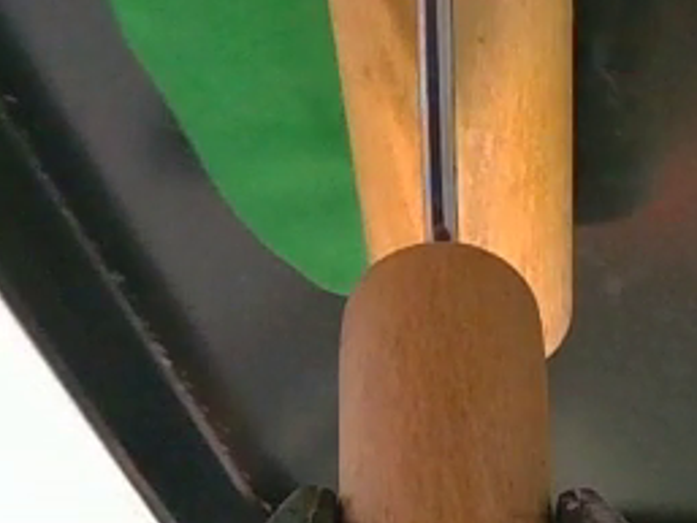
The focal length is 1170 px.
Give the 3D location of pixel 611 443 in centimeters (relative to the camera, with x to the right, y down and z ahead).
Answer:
(6.6, 4.5, 28.3)

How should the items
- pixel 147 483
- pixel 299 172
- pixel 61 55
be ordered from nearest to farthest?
1. pixel 299 172
2. pixel 61 55
3. pixel 147 483

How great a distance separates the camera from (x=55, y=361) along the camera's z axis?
35.1cm

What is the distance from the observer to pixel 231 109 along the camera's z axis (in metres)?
0.28

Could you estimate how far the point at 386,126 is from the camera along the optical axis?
0.618ft

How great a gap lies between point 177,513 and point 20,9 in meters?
0.16

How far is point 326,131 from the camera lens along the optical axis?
0.878ft

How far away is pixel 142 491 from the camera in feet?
1.22

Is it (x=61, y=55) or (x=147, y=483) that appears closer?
(x=61, y=55)

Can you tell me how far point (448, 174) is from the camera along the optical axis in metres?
0.16

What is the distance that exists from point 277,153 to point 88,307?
105 mm

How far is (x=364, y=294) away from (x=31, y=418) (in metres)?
0.30

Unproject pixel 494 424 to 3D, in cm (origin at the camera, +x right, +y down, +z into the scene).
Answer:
(1.7, 1.9, 13.2)

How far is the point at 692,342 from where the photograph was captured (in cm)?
25.2

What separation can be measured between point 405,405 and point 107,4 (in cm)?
18.2

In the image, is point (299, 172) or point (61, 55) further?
point (61, 55)

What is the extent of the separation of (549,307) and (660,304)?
0.148 feet

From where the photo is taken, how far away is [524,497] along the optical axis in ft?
0.42

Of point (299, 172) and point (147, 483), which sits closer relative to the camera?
point (299, 172)

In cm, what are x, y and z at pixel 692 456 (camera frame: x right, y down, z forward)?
(8.3, 4.7, 27.1)

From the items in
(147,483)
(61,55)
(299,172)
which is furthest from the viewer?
(147,483)

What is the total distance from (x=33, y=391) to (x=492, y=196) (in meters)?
0.26

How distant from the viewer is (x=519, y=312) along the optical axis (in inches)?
5.83
